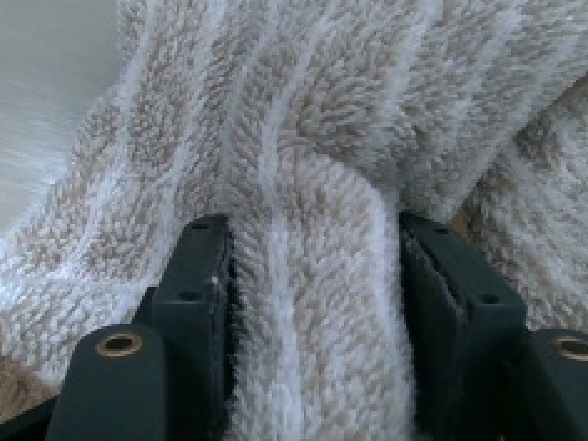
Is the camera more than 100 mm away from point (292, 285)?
no
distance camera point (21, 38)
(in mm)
144 mm
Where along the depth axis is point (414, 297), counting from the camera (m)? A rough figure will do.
0.09 m
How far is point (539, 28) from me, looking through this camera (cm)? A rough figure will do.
9 cm
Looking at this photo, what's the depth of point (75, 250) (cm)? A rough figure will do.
9 cm
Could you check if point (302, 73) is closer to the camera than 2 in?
no
